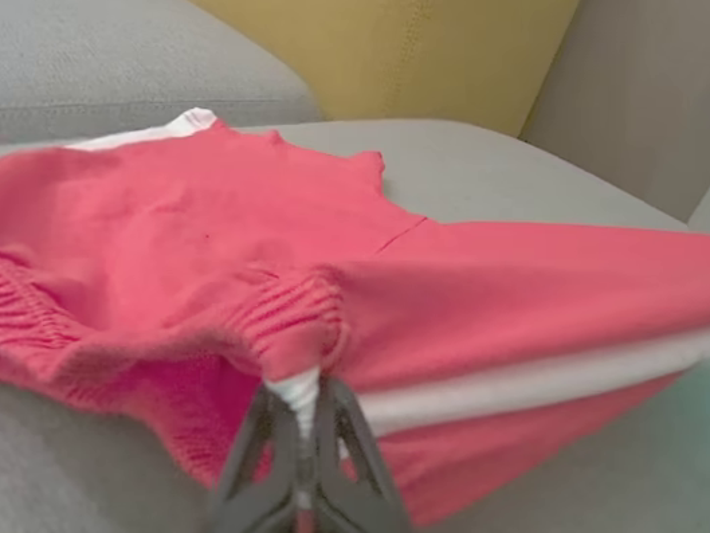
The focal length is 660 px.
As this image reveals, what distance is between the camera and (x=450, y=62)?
2.531ft

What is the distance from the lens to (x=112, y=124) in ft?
1.853

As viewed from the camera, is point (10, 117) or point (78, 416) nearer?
point (78, 416)

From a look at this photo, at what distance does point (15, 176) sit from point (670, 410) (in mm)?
309

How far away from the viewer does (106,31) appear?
24.53 inches

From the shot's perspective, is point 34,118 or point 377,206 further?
point 34,118

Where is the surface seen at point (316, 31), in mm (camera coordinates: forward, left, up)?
(793, 47, 269)

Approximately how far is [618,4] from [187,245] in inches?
31.36

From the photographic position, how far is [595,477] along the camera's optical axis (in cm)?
26.3

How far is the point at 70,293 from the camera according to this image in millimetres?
189

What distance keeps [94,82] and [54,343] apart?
0.452 meters

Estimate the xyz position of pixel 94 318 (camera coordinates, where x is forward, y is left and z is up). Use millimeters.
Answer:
(190, 78, -16)

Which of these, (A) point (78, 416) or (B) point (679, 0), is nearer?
(A) point (78, 416)

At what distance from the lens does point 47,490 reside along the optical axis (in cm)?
17.1

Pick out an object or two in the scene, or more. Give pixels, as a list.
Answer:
- garment (192,249)

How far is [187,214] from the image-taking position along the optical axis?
0.280 m

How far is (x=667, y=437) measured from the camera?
303 millimetres

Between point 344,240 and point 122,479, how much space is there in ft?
0.489
